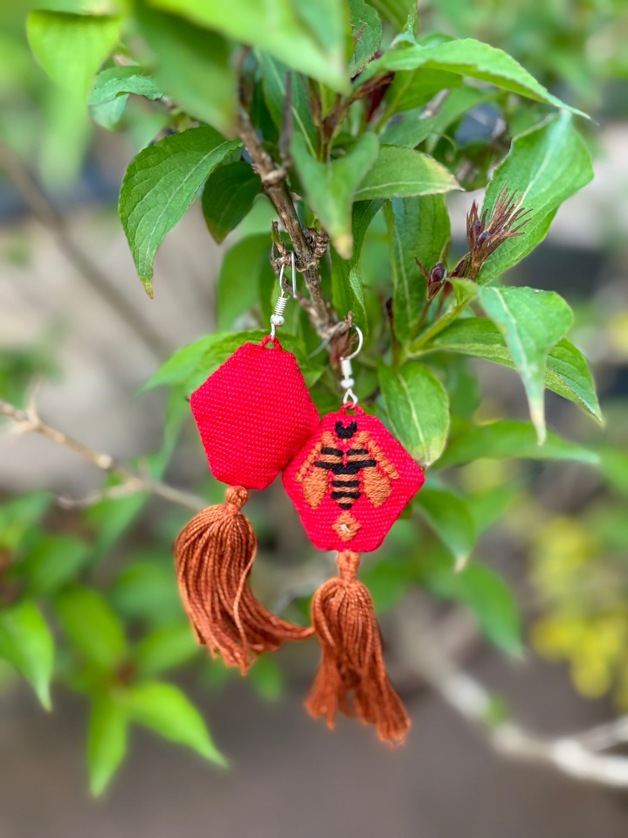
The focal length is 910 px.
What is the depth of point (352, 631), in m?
0.211
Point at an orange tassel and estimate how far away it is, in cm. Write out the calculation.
Location: (353, 657)
Edge pixels: (339, 553), (383, 741)
Apparent size = sqrt((383 - 339)**2 + (741 - 553)**2) = 193 px
Physical size ~ 4.7 cm
Depth = focal length * physical size / apparent size = 910 * 4.7 / 193 = 22.2 cm
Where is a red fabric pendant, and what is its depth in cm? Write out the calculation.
Location: (242, 460)
Edge pixels: (224, 661), (264, 339)
Apparent size = sqrt((264 - 224)**2 + (661 - 339)**2) = 324 px
Physical size ~ 7.3 cm
Depth = focal length * physical size / apparent size = 910 * 7.3 / 324 = 20.5 cm
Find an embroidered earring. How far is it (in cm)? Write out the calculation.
Location: (350, 524)
Edge pixels: (357, 329), (380, 738)
Apparent size = sqrt((380 - 357)**2 + (738 - 329)**2) = 410 px
Physical size ~ 9.1 cm
Depth = focal length * physical size / apparent size = 910 * 9.1 / 410 = 20.2 cm
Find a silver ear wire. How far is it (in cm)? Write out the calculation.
Location: (282, 299)
Edge pixels: (273, 337), (294, 252)
Apparent size = sqrt((294 - 273)**2 + (337 - 252)**2) = 88 px
Physical size ~ 1.9 cm
Depth = focal length * physical size / apparent size = 910 * 1.9 / 88 = 19.6 cm
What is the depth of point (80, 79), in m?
0.182
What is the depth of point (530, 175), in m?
0.205
